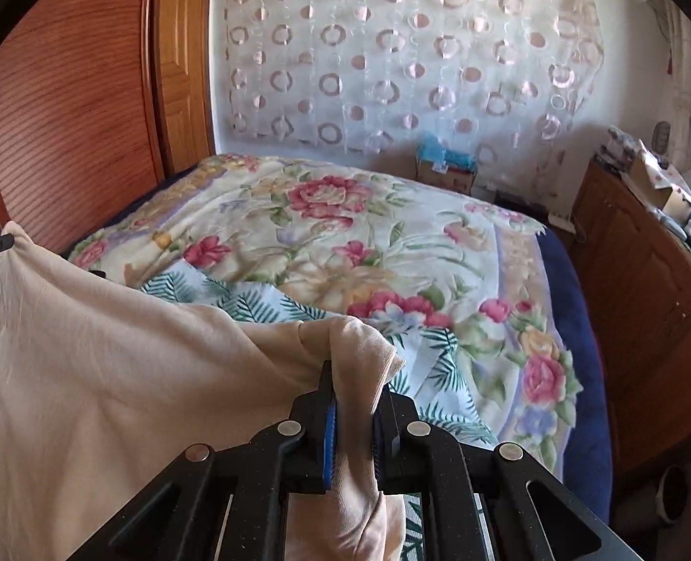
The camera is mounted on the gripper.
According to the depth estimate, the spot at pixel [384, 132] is 1.64 m from the camera.
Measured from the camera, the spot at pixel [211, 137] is 1.85 m away.
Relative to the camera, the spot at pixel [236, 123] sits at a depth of 1.80 m.
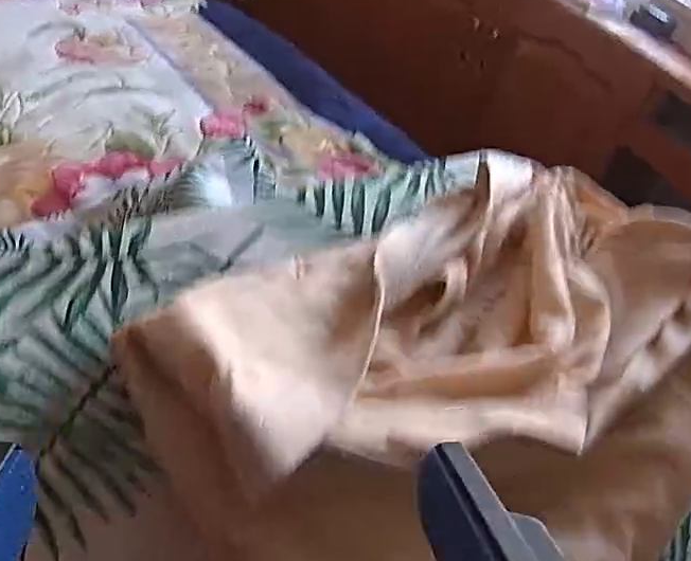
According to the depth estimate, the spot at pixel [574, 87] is 1.29 m from the camera.
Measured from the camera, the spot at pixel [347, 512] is 0.17 m away.
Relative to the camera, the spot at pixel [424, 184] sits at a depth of 0.37 m.
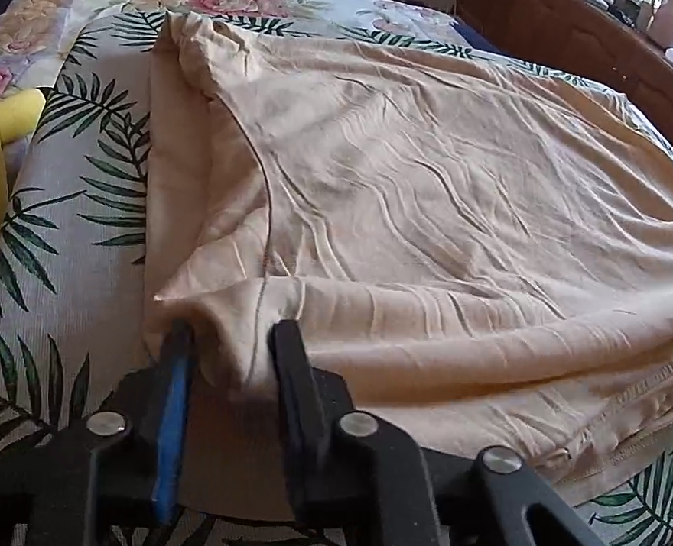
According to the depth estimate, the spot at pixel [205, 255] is 0.16 m from the camera.
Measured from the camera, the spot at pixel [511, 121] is 0.33 m away.
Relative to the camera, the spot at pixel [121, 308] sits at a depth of 0.16 m.
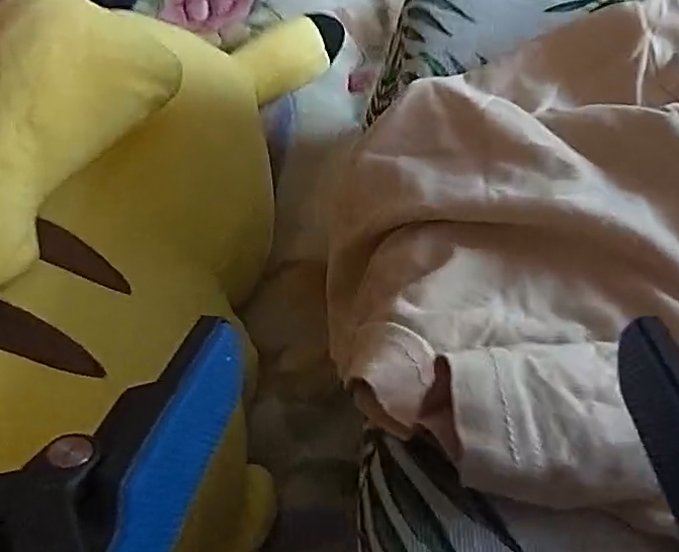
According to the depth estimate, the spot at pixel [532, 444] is 0.13 m from the camera.
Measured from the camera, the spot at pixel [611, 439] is 0.13 m away.
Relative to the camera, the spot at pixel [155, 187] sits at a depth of 0.34 m.
